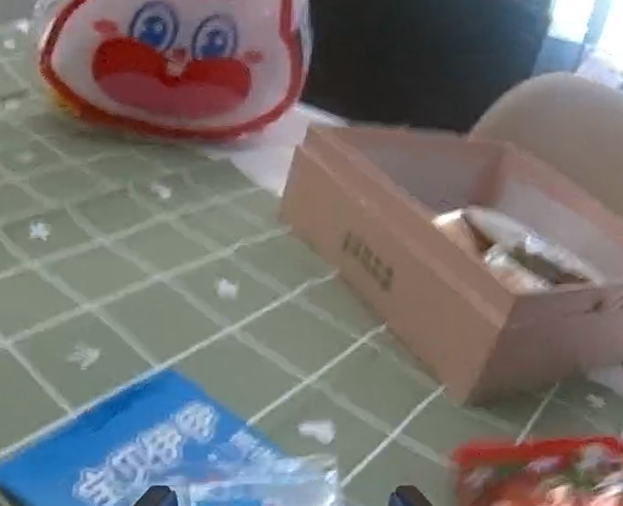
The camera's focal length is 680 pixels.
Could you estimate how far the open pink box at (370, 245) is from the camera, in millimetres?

~387 millimetres

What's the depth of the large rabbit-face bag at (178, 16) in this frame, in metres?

~0.475 metres

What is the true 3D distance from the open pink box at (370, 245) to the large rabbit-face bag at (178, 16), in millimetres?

~230 millimetres

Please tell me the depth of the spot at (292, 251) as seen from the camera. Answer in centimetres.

~42.2 centimetres

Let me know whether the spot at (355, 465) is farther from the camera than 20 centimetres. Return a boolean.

True

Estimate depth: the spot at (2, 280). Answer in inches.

~12.6 inches

